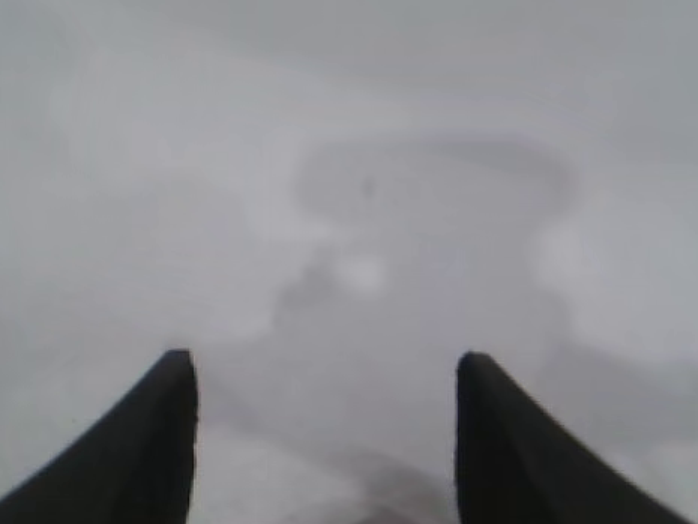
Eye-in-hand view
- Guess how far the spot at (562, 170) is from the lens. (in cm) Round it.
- 27 cm
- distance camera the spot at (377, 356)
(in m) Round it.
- 0.27 m
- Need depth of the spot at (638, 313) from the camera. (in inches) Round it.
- 10 in
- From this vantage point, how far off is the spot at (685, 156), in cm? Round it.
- 26 cm
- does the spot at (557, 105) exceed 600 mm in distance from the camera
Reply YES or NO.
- NO
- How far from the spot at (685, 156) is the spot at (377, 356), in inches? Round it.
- 5 in
